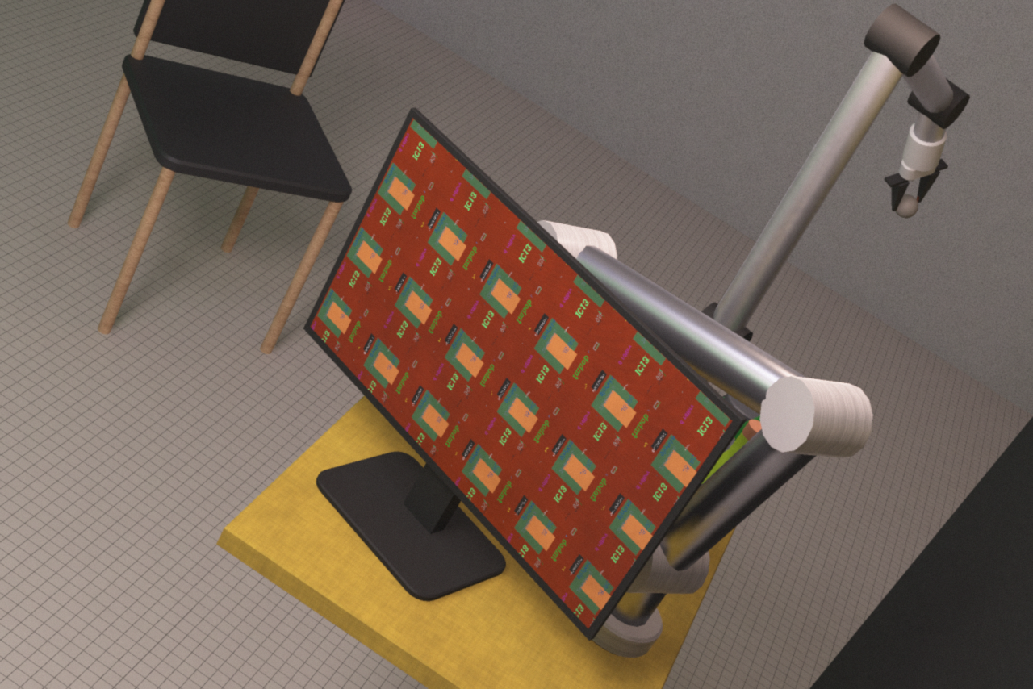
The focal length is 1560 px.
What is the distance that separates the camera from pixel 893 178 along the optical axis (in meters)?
2.560

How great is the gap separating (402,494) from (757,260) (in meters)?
0.611

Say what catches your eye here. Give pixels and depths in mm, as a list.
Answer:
- ball [907,206]: 2617 mm

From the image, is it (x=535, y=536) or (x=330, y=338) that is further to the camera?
(x=330, y=338)

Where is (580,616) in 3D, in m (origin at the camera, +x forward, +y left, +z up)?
(1.765, -0.072, -0.308)

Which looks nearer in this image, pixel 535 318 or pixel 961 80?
pixel 535 318

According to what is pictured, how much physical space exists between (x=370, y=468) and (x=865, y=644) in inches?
38.17

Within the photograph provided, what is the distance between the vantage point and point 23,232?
11.453 ft

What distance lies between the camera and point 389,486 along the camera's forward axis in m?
1.949

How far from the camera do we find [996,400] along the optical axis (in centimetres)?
523.4

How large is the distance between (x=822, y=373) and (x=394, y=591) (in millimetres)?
3174

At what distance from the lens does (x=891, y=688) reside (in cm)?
217.7

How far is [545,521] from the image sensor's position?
5.838 feet

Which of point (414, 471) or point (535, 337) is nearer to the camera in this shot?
point (535, 337)

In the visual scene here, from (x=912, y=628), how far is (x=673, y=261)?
274.3 centimetres

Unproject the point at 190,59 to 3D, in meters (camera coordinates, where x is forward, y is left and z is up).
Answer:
(4.516, 0.941, 0.824)

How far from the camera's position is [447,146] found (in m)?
1.797

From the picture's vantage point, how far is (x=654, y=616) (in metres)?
1.944
